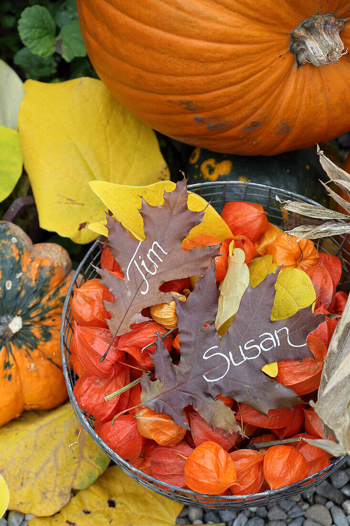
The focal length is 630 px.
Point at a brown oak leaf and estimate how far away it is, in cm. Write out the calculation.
Pixel: (228, 356)
Edges: (147, 405), (310, 307)
Size in the image = sqrt((310 - 147)^2 + (405 - 307)^2) = 190 px
Actual size: about 14.1 cm
Distance = focal length * actual size / size in the image = 630 * 14.1 / 190 = 46.8 cm
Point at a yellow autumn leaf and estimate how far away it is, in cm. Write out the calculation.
Pixel: (81, 151)
Edges: (68, 80), (95, 236)
Size in the image = sqrt((95 - 68)^2 + (236 - 80)^2) = 158 px
Actual size: about 16.8 cm
Distance = focal length * actual size / size in the image = 630 * 16.8 / 158 = 67.0 cm
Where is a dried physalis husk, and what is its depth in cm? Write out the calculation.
Pixel: (166, 312)
Edges: (157, 323), (181, 294)
Size in the image = sqrt((181 - 157)^2 + (323 - 294)^2) = 38 px
Actual size: about 2.9 cm
Distance = focal length * actual size / size in the image = 630 * 2.9 / 38 = 48.1 cm
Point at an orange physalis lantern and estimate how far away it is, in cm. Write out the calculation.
Pixel: (96, 350)
Edges: (74, 322), (115, 374)
Size in the image = sqrt((115 - 74)^2 + (374 - 322)^2) = 66 px
Actual size: about 5.1 cm
Distance = focal length * actual size / size in the image = 630 * 5.1 / 66 = 48.7 cm
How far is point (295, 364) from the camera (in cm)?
47.9
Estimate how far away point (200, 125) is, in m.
0.580
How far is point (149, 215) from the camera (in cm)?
49.0
